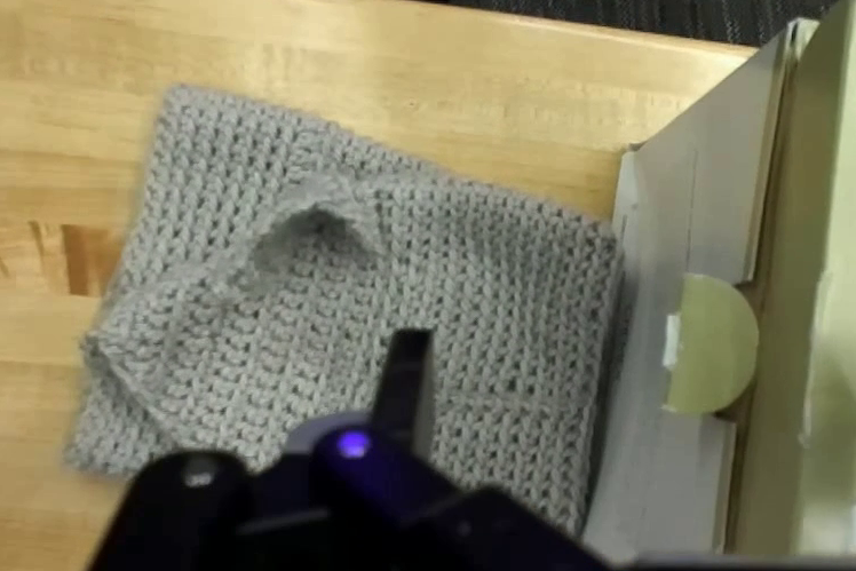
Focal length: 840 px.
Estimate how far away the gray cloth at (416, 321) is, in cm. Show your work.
Real size ≈ 18.5 cm
Edge pixels: (112, 276), (611, 351)
Size in the image = √((611 − 112)² + (351 − 276)²) = 505 px
Depth = focal length × real size ÷ size in the image = 840 × 18.5 ÷ 505 = 30.8 cm
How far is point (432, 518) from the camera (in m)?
0.09
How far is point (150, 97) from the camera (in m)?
0.32
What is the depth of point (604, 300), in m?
0.30
